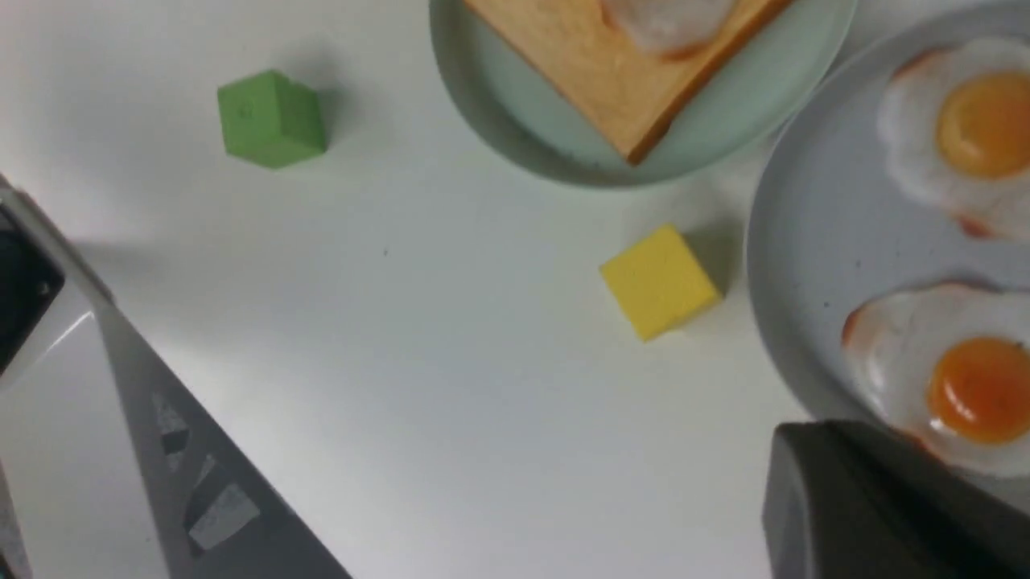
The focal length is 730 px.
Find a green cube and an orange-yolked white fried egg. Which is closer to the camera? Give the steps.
Green cube: pixel (273, 131), depth: about 35.1 cm
Orange-yolked white fried egg: pixel (953, 121), depth: about 27.9 cm
Compare the depths: 27.9 < 35.1
Closer to the camera: orange-yolked white fried egg
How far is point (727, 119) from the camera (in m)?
0.314
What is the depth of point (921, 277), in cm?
28.5
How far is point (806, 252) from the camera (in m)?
0.300
